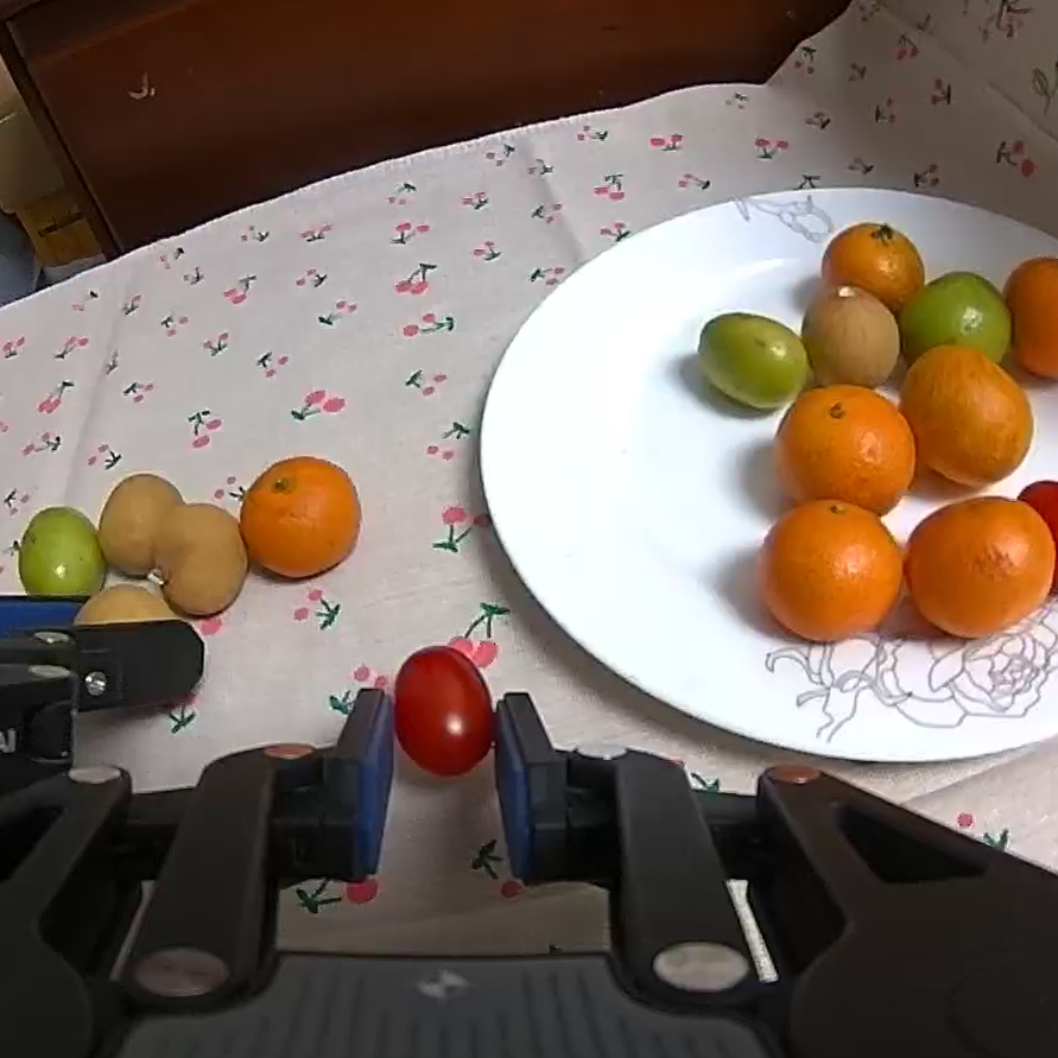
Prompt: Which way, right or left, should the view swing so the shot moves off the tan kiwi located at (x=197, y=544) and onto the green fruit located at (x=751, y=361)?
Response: right

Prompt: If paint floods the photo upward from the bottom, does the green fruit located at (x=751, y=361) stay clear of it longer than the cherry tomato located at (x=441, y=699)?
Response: yes

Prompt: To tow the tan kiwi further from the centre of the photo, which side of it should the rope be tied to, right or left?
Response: left

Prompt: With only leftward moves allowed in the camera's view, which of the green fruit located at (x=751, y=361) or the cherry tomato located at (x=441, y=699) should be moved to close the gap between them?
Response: the green fruit

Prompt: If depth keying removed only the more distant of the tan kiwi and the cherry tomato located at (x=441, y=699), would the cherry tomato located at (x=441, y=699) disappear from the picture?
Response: no

